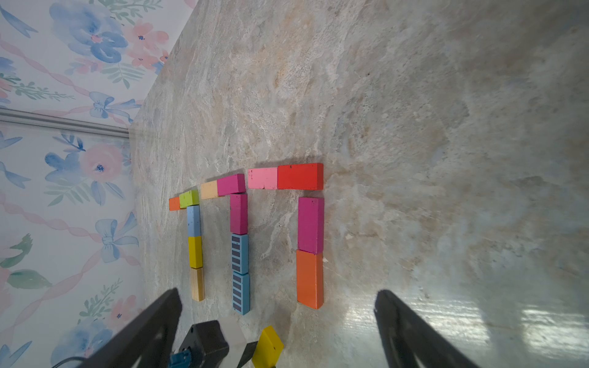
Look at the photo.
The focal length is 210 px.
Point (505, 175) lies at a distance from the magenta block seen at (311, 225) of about 17.1cm.
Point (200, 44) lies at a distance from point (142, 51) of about 23.2cm.
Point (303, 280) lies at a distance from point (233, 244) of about 14.1cm.
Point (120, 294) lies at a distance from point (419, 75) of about 96.5cm.
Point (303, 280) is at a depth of 25.5cm.
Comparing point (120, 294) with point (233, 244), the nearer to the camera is point (233, 244).
